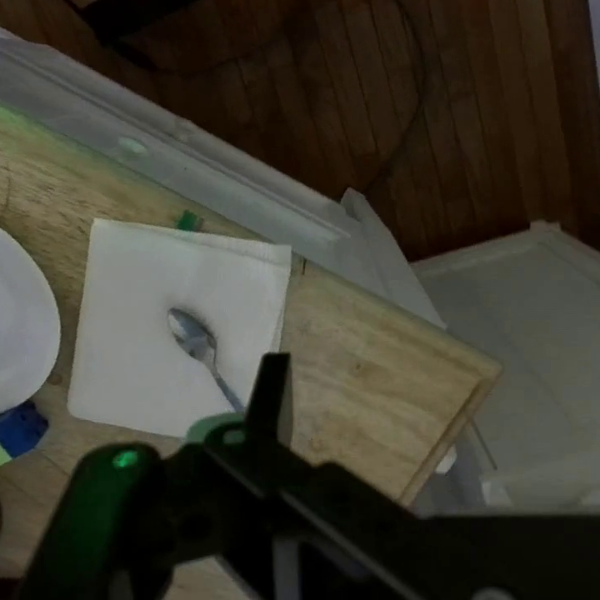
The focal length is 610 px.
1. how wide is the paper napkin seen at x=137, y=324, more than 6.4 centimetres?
Yes
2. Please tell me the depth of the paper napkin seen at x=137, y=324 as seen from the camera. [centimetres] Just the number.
46.9
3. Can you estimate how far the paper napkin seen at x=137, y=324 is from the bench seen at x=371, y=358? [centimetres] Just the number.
18.6
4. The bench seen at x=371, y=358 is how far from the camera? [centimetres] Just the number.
49.8
